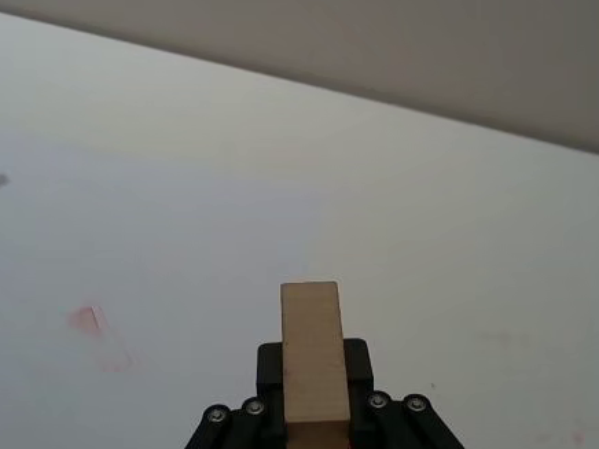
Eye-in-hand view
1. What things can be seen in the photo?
A wooden block, a black gripper, and a white surface with some faint red marks.
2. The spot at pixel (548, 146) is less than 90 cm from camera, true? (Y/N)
Y
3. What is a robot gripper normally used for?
Grasping and moving objects
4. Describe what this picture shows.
A black gripper holds a plain wooden block above a white surface that has a few reddish smudges on it.
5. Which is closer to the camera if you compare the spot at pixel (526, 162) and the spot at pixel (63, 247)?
spot at pixel (63, 247)
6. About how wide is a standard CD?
About 12 centimetres
